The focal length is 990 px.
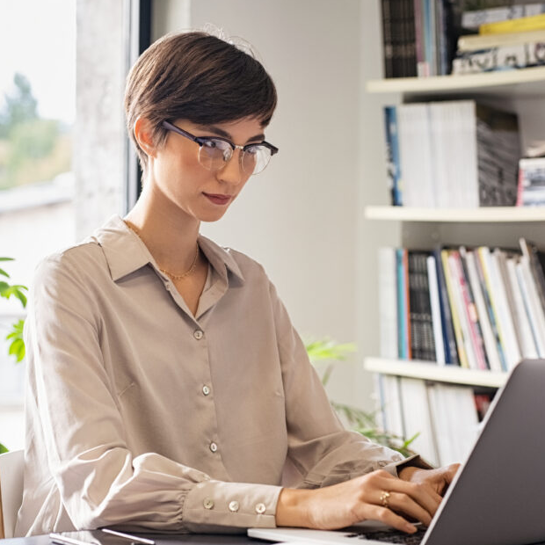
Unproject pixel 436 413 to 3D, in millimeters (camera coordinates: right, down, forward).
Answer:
(448, 386, 2709)

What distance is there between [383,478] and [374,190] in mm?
1976

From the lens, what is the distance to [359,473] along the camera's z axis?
4.83 ft

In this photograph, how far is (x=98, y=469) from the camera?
3.96ft

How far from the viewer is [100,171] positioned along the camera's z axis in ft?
8.89

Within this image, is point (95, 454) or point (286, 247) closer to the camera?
point (95, 454)

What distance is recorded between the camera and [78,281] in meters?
1.42

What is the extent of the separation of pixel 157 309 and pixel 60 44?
1248mm

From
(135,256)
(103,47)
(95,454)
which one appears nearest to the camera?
(95,454)

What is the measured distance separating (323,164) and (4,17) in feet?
3.37

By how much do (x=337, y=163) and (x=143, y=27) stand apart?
0.71 m

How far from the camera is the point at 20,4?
8.02ft

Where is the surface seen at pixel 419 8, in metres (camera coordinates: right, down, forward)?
(0.40, -0.72, 2.70)

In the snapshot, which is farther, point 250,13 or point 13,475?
point 250,13

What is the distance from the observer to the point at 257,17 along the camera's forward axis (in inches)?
110

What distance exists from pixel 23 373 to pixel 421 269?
109 cm

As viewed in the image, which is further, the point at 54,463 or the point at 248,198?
the point at 248,198

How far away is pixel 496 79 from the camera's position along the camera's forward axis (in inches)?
99.6

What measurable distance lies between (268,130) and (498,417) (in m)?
2.00

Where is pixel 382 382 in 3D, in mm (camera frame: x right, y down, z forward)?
(311, 311, 2793)

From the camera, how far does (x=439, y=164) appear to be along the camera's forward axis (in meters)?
2.68

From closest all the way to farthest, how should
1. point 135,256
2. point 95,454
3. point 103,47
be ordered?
1. point 95,454
2. point 135,256
3. point 103,47

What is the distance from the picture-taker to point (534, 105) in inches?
109
